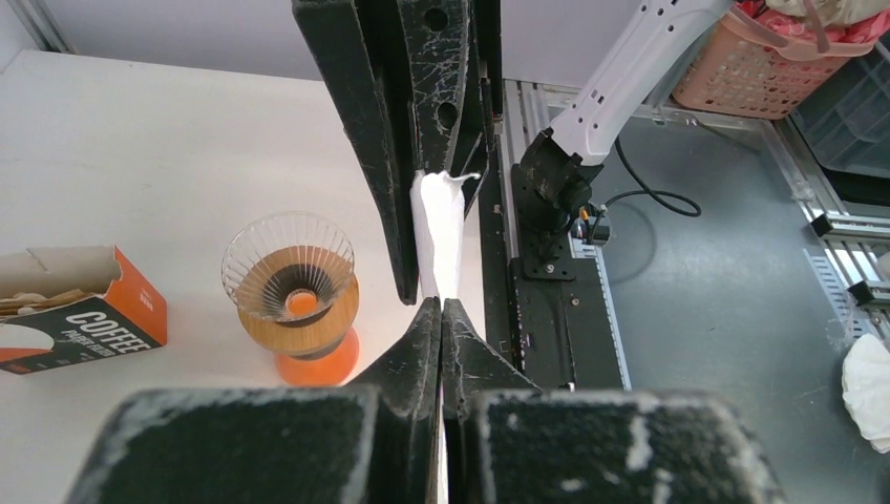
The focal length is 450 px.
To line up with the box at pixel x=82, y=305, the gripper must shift left.
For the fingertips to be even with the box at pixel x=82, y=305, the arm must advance 5in.
